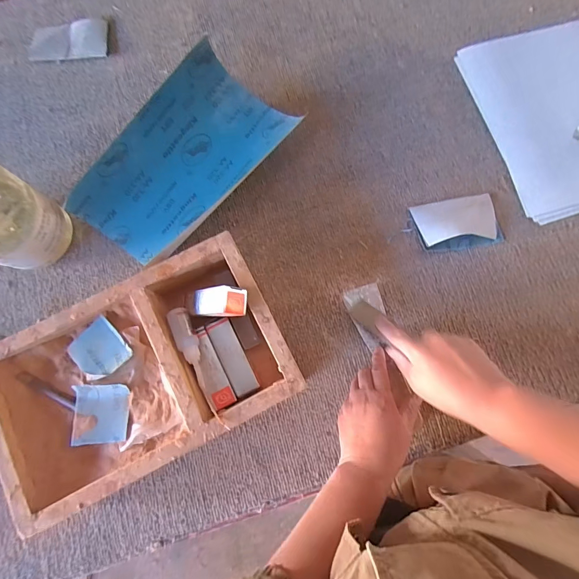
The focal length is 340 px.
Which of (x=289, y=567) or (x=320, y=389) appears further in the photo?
(x=320, y=389)

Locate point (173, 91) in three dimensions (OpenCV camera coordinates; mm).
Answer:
(-148, -254, 436)

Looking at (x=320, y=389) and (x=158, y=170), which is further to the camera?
(x=158, y=170)

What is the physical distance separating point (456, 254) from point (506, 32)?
0.37m

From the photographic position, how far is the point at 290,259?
455 mm

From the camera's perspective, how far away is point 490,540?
0.675 ft

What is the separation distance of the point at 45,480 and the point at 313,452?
0.28m

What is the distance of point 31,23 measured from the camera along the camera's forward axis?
53.1cm

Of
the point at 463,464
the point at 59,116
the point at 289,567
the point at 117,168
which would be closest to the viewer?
the point at 289,567

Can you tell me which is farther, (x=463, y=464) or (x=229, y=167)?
(x=229, y=167)

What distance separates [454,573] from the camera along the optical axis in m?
0.17

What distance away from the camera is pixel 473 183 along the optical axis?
47.5 cm

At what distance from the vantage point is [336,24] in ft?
1.73

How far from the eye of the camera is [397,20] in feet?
1.72

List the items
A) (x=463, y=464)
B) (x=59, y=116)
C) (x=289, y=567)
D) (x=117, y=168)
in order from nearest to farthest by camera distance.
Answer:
(x=289, y=567), (x=463, y=464), (x=117, y=168), (x=59, y=116)

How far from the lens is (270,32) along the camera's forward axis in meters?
0.52

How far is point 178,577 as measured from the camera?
3.337 ft

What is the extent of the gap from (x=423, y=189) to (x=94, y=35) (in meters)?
0.55

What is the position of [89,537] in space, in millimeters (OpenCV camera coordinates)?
(-229, 284, 391)

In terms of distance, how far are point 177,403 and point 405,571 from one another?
25.0cm

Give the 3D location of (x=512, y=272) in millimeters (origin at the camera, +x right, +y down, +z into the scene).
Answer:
(295, -23, 450)

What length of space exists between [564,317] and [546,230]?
11.7 centimetres

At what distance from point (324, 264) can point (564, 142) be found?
0.39 m
